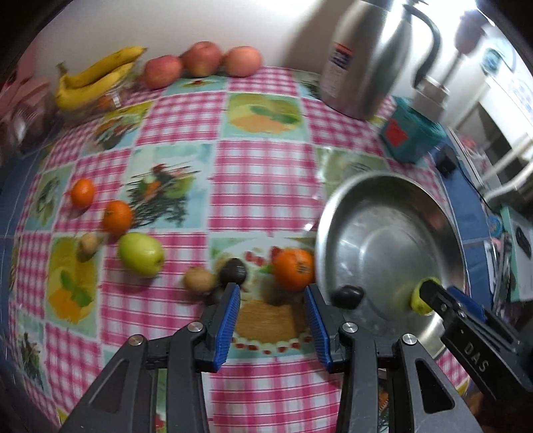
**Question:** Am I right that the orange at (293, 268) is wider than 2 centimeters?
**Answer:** Yes

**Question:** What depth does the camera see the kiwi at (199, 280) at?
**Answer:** 15.9 centimeters

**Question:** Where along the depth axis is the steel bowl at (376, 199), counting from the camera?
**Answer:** 22.6 centimeters

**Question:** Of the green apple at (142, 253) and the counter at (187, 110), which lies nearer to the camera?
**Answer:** The green apple

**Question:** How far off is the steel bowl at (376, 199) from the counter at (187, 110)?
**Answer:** 29.5 centimeters

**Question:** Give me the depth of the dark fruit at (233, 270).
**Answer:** 16.8 centimeters

